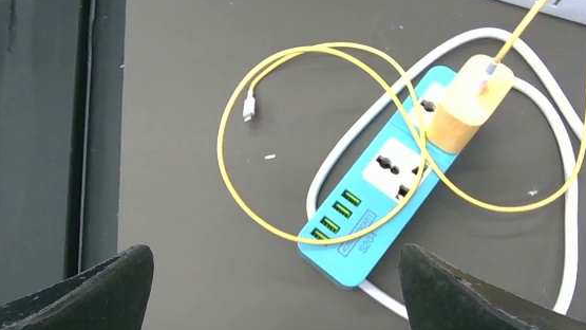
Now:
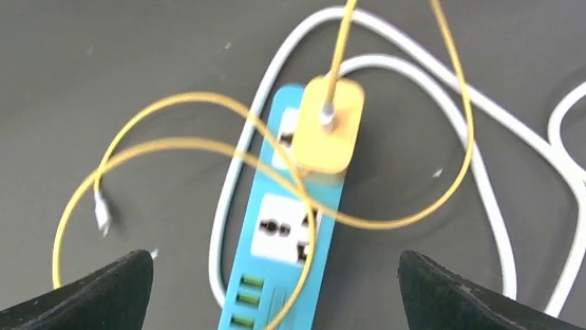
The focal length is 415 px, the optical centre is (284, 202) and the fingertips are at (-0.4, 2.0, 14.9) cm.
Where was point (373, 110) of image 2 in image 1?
[497, 120]
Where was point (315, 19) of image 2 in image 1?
[481, 33]
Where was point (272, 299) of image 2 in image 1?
[362, 218]
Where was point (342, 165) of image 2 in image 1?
[476, 123]
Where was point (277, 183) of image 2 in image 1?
[407, 128]
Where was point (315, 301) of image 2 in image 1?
[394, 236]
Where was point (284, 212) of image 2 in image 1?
[400, 158]
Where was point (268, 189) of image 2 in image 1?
[395, 135]
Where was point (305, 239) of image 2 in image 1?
[408, 185]
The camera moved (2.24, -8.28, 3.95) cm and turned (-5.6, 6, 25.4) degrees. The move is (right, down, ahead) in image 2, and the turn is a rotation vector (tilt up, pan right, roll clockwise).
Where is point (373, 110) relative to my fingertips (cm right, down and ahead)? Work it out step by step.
Match in image 1: (497, 120)
Lens distortion: small
With the camera's turn undone = (497, 120) rotated by (5.6, -6, -25.4) degrees = (389, 8)
Parallax in y = 8 - 110 = -102 px
Pixels from centre = 8 - 202 = -194 px
Depth = (focal length * move down - pixels from centre * move ahead) / parallax = (415 * (-8.28) - (-194) * 3.95) / (-102) = (-3436.2 - (-766.3)) / (-102) = -2669.9 / (-102) = 26.2 cm
Right of the camera = (x - centre x) * depth / focal length = (373 - 284) * 26.2 / 415 = 5.6 cm
Down from the camera = (y - centre y) * depth / focal length = (110 - 202) * 26.2 / 415 = -5.8 cm
Offset = (right, down, depth) - fingertips = (5.6, -5.8, 26.2) - (-0.4, 2.0, 14.9) = (6.0, -7.8, 11.3) cm
Would closing now pinch that exact spot? no
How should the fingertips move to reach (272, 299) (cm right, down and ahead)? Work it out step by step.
Match in image 1: (362, 218)
Lens distortion: small
With the camera's turn undone = (362, 218) rotated by (5.6, -6, -25.4) degrees = (310, 153)
Parallax in y = 153 - 299 = -146 px
Pixels from centre = 153 - 202 = -49 px
Depth = (focal length * move down - pixels from centre * move ahead) / parallax = (415 * (-8.28) - (-49) * 3.95) / (-146) = (-3436.2 - (-193.55)) / (-146) = -3242.65 / (-146) = 22.2 cm
Right of the camera = (x - centre x) * depth / focal length = (272 - 284) * 22.2 / 415 = -0.6 cm
Down from the camera = (y - centre y) * depth / focal length = (299 - 202) * 22.2 / 415 = 5.2 cm
Offset = (right, down, depth) - fingertips = (-0.6, 5.2, 22.2) - (-0.4, 2.0, 14.9) = (-0.2, 3.2, 7.3) cm
Would closing now pinch that exact spot? no
